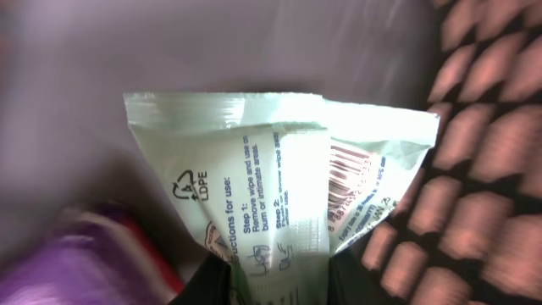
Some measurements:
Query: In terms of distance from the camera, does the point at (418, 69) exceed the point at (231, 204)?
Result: Yes
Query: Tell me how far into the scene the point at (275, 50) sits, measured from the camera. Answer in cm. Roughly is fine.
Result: Roughly 16 centimeters
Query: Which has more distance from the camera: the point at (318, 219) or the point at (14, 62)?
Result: The point at (14, 62)
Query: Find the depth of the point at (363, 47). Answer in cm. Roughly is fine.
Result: Roughly 16 centimeters
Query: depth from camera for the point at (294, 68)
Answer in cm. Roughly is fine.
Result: Roughly 16 centimeters
